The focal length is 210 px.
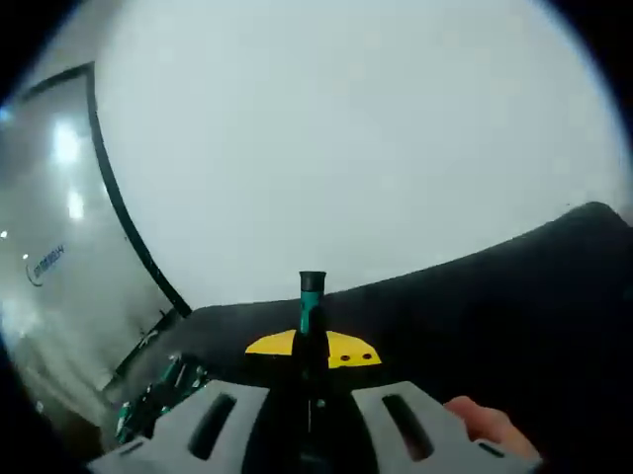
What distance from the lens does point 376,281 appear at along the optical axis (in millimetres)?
327

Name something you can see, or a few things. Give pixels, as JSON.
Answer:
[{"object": "toolbox", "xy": [158, 389]}, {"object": "black table", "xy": [495, 316]}]

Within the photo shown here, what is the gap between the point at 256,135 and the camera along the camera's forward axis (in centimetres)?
27.6

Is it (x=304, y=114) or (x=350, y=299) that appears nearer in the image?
(x=304, y=114)

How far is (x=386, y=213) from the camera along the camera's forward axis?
27.1 centimetres

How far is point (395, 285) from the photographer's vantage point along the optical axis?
0.931ft

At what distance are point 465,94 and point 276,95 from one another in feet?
0.801

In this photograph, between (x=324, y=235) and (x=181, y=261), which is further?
(x=181, y=261)

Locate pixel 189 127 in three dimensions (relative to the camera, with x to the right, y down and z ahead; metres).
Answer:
(-0.242, -0.207, 0.302)

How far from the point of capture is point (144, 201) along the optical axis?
0.449 m

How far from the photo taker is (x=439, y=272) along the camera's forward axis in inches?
9.82

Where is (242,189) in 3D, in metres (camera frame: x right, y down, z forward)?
(-0.126, -0.081, 0.332)

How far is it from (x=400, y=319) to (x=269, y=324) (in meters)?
0.236

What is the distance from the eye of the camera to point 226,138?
0.293 meters

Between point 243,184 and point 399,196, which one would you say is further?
point 243,184

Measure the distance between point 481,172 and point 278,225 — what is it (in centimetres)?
31.6

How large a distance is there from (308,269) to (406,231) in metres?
0.183

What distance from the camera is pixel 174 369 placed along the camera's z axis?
0.952 feet
